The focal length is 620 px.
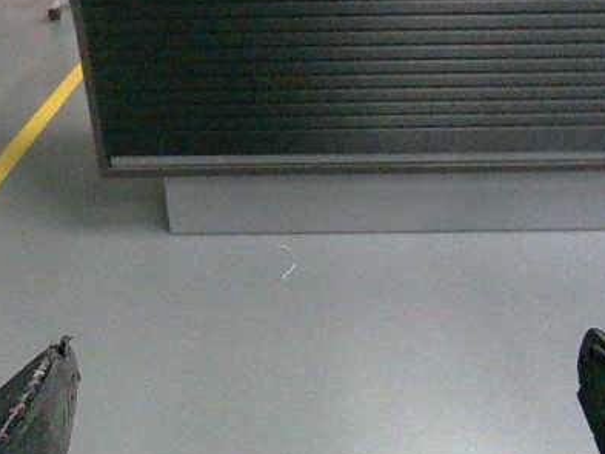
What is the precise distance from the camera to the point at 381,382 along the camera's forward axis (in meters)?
0.878

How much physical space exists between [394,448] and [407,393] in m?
0.094

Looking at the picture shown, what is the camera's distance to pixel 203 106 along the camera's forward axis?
38.62 inches

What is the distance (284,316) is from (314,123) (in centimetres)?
31.2

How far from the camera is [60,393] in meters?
0.092

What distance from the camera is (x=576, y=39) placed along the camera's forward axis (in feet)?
3.105

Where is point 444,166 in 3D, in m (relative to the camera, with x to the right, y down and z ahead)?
(0.233, -0.101, 1.041)

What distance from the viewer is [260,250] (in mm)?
1136

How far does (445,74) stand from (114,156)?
554 mm

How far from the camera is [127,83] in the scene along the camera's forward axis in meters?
0.963

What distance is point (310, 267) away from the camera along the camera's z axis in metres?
1.096

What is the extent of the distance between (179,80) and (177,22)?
0.295ft

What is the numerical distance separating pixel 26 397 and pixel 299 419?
0.775 metres

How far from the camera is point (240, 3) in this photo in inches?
35.48

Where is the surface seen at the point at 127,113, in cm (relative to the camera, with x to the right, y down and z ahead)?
(-28.5, -18.6, 98.7)

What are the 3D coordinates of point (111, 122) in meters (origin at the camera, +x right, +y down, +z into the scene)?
(-0.313, -0.172, 0.997)

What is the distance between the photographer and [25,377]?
0.087 metres
